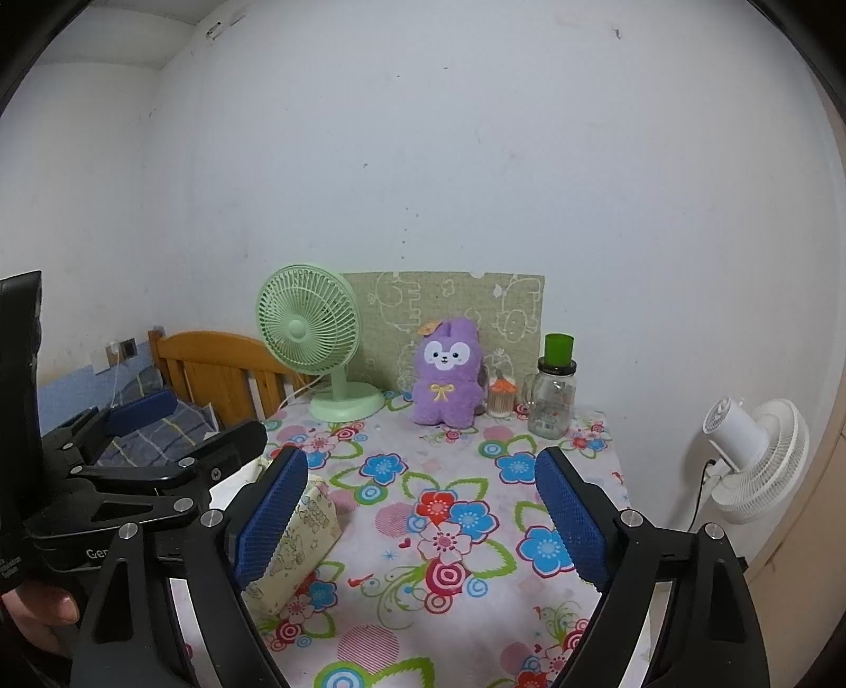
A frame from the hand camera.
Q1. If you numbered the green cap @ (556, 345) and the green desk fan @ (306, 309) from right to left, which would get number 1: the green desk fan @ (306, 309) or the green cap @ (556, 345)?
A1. the green cap

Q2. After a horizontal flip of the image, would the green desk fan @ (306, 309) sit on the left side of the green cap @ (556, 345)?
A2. no

